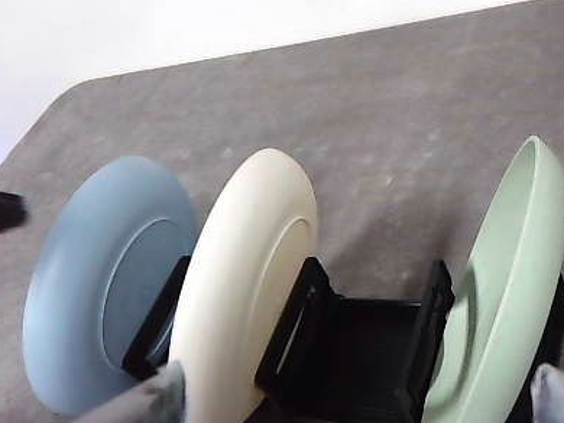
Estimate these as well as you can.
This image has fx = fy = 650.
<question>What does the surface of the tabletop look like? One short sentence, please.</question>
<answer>It is grey with a mottled, cloudy look.</answer>
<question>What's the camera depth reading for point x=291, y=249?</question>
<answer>42.9 cm.</answer>
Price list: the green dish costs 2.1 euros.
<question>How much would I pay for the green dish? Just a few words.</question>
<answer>2.1 euros</answer>
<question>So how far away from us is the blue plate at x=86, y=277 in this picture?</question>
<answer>43.8 cm.</answer>
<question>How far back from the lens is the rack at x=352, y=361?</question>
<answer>48.5 cm.</answer>
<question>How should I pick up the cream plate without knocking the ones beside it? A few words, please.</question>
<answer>Grip its rim, lift straight up</answer>
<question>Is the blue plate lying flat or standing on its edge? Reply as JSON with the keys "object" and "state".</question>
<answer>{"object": "blue plate", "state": "standing on its edge"}</answer>
